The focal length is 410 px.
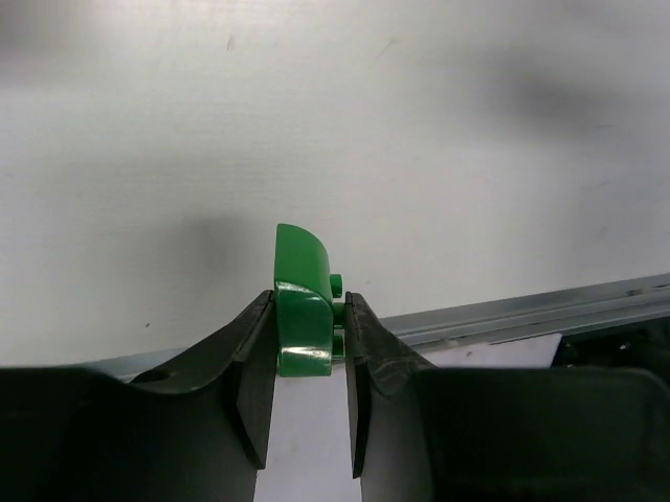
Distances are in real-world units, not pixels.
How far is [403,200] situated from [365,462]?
262mm

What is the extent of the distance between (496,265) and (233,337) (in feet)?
1.04

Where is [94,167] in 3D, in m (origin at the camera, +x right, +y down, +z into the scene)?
(-0.136, -0.051, 0.239)

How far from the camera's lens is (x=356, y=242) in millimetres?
312

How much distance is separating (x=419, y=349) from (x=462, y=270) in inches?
3.28

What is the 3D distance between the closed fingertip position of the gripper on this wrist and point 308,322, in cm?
1.7

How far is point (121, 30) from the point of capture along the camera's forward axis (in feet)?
0.71

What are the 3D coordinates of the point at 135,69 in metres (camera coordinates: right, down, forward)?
(-0.106, -0.103, 0.225)

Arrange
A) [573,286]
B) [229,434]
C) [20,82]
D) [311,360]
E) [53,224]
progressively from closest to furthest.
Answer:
[229,434] → [311,360] → [20,82] → [53,224] → [573,286]

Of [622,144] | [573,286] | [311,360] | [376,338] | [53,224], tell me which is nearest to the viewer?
[376,338]

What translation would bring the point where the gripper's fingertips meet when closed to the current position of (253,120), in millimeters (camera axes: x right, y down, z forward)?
(-40, -100, 105)

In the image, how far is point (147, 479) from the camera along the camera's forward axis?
49 millimetres

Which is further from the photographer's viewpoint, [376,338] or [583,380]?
[376,338]

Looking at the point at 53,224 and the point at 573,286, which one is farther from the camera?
the point at 573,286

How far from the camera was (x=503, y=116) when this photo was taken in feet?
1.00

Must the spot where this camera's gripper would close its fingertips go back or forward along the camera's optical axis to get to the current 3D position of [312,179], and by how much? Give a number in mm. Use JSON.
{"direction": "forward", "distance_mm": 132}

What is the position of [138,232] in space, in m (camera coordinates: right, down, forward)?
(-0.120, -0.014, 0.261)

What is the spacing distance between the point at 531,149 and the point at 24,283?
1.223 ft

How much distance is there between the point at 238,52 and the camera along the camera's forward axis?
0.777 feet

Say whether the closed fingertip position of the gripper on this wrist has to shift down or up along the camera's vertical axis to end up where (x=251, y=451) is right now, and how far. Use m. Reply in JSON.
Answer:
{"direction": "down", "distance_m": 0.027}

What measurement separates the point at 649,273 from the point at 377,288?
32.1cm

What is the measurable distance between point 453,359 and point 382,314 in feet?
0.33

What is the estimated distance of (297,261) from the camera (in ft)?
0.46

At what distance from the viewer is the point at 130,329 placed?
287 mm

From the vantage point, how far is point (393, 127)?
0.28 meters

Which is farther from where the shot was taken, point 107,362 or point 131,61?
point 107,362

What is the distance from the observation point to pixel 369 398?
0.171ft
